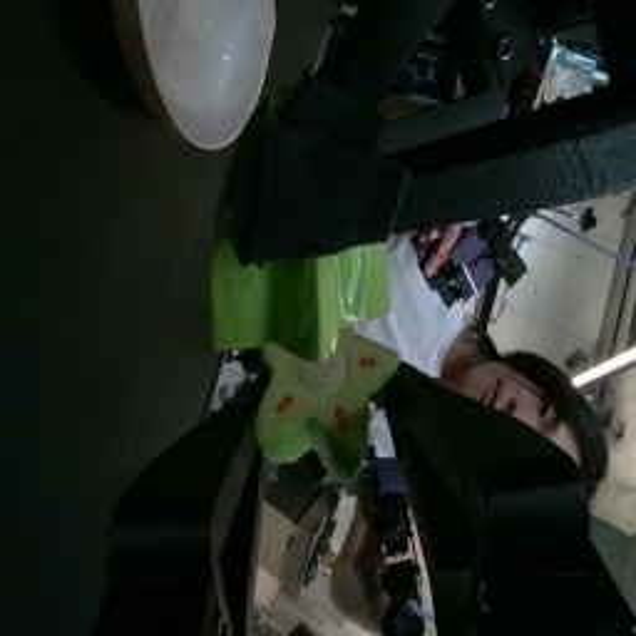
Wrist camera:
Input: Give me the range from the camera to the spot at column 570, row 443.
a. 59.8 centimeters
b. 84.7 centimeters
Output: a
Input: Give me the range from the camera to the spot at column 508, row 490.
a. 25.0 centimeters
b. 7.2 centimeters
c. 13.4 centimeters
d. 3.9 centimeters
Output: b
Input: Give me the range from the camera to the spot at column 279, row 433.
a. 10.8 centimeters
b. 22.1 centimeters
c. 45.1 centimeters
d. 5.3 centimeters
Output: a
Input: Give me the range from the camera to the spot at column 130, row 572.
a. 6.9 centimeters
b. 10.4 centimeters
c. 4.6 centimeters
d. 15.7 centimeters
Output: a
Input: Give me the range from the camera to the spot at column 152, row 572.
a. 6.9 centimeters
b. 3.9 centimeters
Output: a
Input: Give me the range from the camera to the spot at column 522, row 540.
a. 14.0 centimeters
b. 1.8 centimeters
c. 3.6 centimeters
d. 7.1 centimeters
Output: d
